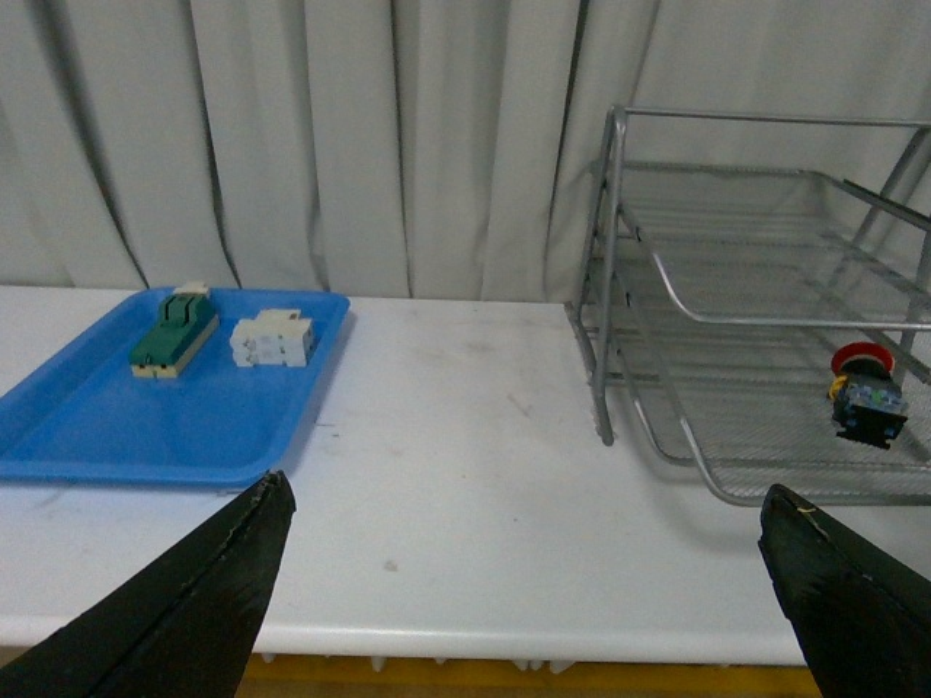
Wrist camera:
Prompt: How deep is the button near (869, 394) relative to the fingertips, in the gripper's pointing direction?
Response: 23.4 centimetres

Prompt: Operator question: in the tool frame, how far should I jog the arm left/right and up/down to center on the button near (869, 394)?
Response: 25.5 centimetres right / 13.9 centimetres down

